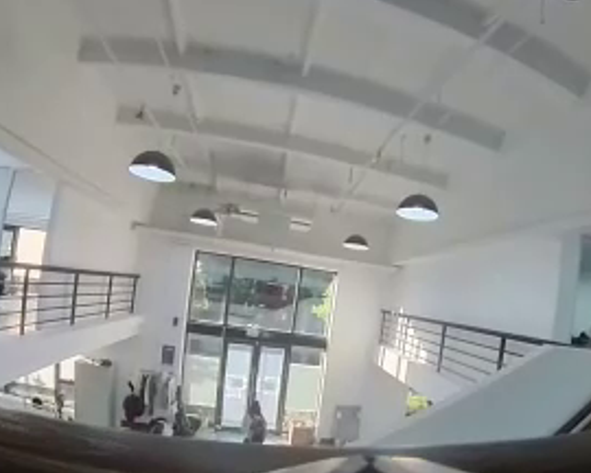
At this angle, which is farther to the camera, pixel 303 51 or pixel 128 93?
pixel 128 93

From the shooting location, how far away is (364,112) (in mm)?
3281

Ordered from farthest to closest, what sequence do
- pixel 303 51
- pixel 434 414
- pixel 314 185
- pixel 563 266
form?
pixel 314 185
pixel 303 51
pixel 563 266
pixel 434 414

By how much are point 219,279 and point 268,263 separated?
86.7cm

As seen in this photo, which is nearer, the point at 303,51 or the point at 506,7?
the point at 506,7

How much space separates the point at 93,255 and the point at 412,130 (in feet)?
13.859

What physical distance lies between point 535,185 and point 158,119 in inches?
158.85

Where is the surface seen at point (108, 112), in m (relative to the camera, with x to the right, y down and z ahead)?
(-2.194, -1.477, 3.769)

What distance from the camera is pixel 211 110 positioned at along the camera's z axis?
148.24 inches

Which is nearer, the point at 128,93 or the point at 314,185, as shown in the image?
the point at 128,93

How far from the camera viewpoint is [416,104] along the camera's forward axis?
288.4 cm

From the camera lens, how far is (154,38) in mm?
2798

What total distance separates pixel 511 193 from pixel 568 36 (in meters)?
1.523

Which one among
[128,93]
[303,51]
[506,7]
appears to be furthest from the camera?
[128,93]

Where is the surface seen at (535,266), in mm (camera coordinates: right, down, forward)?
(2136, 197, 2482)

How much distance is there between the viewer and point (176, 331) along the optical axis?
5.497m

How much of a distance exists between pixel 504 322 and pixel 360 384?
3454 mm

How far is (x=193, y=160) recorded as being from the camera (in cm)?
486.3

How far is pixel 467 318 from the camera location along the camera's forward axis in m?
3.323

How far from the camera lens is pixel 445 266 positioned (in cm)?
406.5

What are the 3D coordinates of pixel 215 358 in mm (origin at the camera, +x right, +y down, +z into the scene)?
(-1453, 2073, 5588)

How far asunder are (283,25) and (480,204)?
2.592 metres

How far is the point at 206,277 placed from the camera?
5750mm
